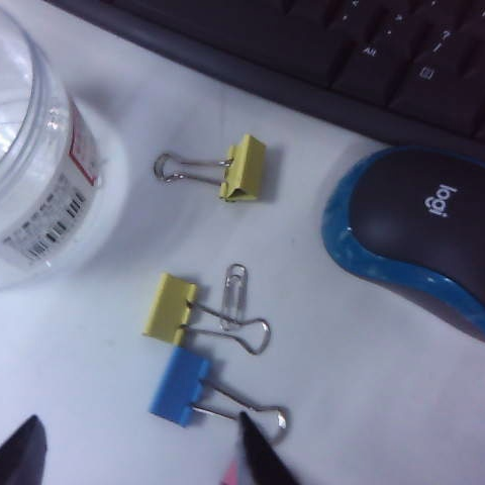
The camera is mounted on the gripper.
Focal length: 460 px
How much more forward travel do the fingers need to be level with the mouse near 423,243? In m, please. 0.065 metres
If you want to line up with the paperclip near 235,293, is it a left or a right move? right
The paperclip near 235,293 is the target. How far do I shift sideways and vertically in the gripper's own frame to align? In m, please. right 0.027 metres, down 0.033 metres
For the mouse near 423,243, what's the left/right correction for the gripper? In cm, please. right 8.3 centimetres
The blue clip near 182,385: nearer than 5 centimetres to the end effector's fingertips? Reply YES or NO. NO
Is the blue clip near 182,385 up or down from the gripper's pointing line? down
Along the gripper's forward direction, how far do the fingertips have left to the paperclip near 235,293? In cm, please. 8.5 centimetres
